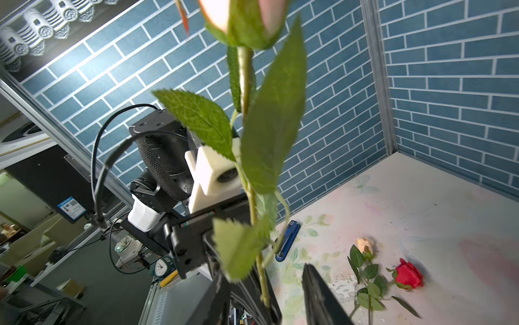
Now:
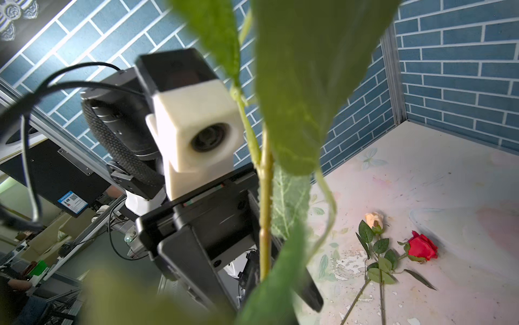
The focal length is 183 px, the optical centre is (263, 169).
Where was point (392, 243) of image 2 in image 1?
[381, 270]
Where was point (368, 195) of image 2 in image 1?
[359, 220]
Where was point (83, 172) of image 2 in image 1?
[85, 178]
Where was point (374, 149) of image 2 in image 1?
[367, 176]
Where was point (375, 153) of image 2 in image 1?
[368, 181]
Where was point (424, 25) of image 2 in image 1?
[412, 71]
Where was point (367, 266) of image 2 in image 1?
[357, 291]
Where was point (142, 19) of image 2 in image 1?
[161, 47]
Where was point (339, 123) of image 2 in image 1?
[335, 149]
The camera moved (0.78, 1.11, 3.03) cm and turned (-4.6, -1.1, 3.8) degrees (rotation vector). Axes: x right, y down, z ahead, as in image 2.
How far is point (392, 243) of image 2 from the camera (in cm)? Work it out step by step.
Same point in image 1: (381, 270)
Lens distortion: small, but non-square pixels can throw off triangulation
Depth ≈ 49.0 cm
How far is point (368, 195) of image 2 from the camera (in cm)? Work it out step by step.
Same point in image 1: (359, 220)
Lens distortion: small
With the camera's turn undone = (359, 220) rotated by (4.6, 1.1, -3.8) degrees = (364, 198)
Disparity in x = 364 − 368 = -4 px, too small to triangulate
Depth ≈ 62.0 cm
